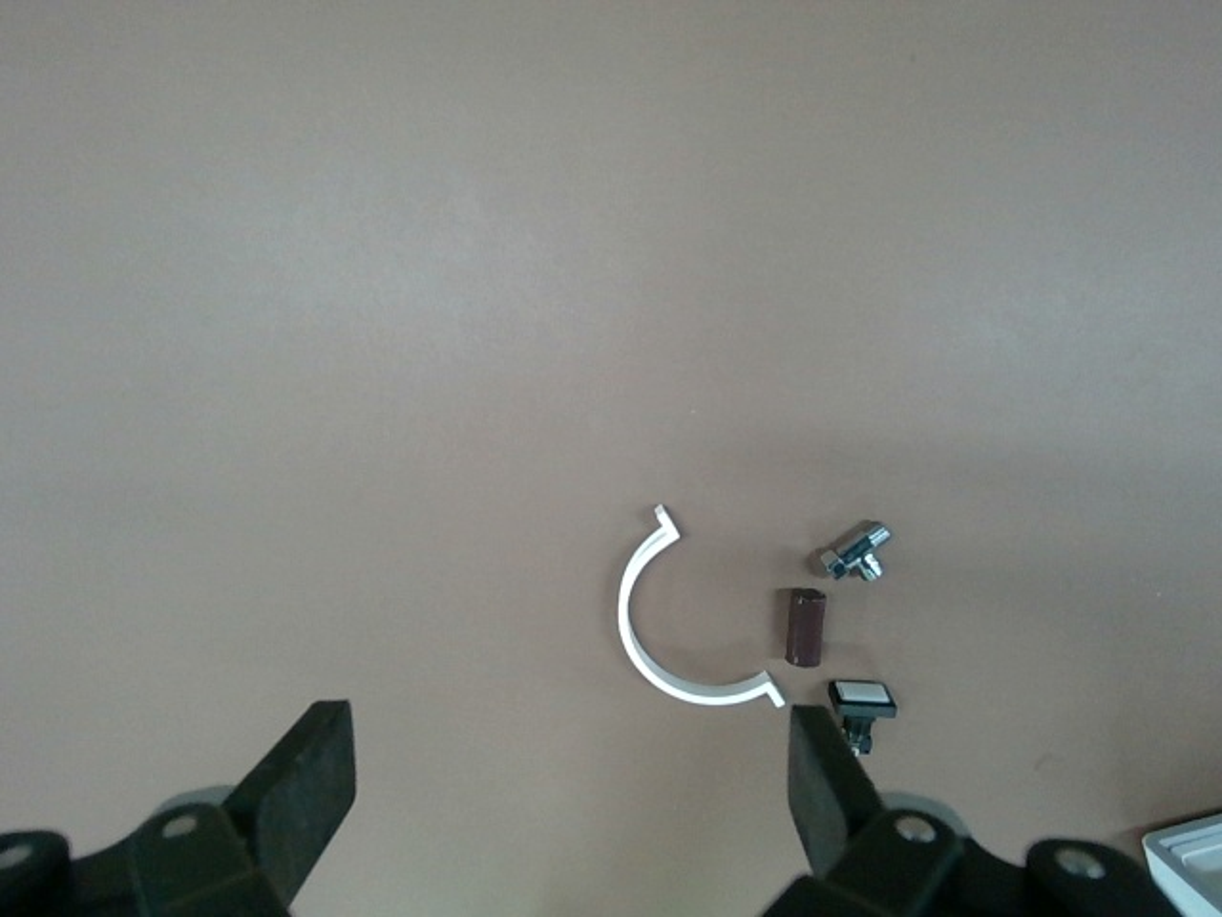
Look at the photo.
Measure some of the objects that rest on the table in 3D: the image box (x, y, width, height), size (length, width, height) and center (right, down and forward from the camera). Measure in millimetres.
silver metal fitting: [819, 520, 73, 61], [50, 46, 21], [203, 76, 616] mm
dark brown cylinder: [785, 588, 42, 79], [63, 29, 26], [162, 141, 624] mm
white curved plastic part: [619, 504, 168, 205], [196, 91, 21], [57, 146, 631] mm

